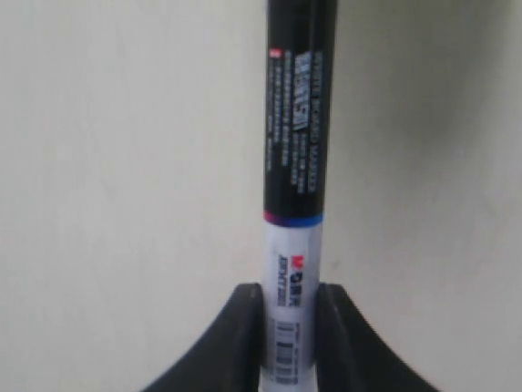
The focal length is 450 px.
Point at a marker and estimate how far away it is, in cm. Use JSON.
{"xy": [301, 25], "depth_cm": 8.5}
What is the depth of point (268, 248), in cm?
10.4
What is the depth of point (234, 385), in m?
0.072
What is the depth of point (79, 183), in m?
0.182
